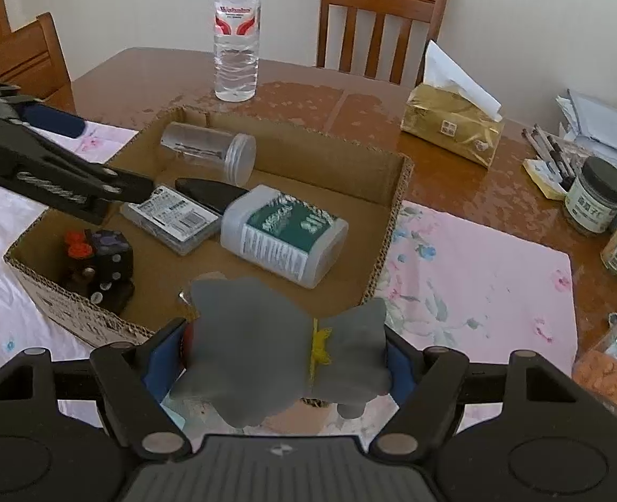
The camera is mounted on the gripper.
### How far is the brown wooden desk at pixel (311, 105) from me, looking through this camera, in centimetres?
53.5

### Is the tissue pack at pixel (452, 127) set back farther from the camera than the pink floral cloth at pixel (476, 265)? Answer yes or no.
yes

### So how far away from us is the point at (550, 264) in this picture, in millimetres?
367

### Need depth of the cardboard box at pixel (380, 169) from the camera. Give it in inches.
14.2

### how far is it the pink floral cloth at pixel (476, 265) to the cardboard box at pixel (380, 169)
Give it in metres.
0.131

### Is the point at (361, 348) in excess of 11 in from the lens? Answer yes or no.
no

